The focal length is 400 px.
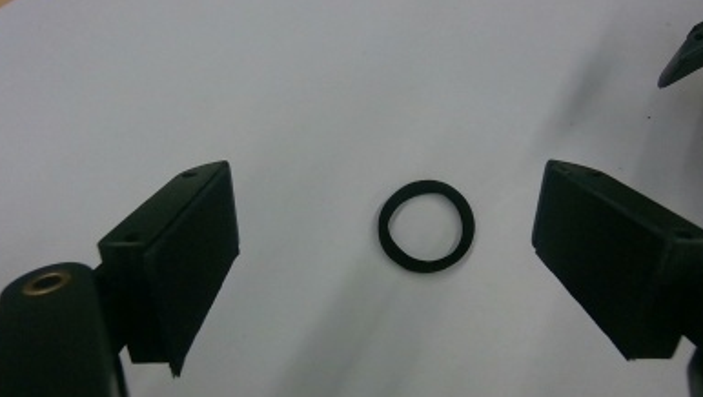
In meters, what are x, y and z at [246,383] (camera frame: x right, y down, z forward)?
(-0.044, 0.078, 0.168)

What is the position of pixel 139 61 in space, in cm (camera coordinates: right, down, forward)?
(-13.3, -8.6, 24.8)

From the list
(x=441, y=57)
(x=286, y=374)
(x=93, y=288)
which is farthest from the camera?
(x=441, y=57)

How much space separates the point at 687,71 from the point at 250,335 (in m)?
0.224

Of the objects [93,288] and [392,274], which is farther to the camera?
[392,274]

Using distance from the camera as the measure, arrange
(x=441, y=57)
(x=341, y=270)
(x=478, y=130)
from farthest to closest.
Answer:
(x=441, y=57) > (x=478, y=130) > (x=341, y=270)

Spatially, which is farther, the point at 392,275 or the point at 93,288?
the point at 392,275

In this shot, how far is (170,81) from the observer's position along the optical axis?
242mm

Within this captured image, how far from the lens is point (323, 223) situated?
0.659ft

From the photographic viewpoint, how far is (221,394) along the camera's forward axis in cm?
16.6

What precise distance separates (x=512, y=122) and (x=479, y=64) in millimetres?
47

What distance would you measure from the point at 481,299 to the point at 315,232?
0.281ft

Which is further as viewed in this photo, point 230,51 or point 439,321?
point 230,51

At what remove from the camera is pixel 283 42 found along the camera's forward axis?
0.256 meters

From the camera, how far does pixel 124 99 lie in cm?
23.5

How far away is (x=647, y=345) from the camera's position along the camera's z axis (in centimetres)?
7.2

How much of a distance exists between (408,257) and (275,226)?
0.222 feet

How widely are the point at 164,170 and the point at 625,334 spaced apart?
21.1cm

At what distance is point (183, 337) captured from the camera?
7.7 centimetres

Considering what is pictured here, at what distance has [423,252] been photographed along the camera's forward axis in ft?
0.638

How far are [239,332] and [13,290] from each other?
0.120m

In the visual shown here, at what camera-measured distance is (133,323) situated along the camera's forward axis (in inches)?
2.81

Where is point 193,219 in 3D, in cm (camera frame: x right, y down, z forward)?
(-3.3, 0.4, 8.3)
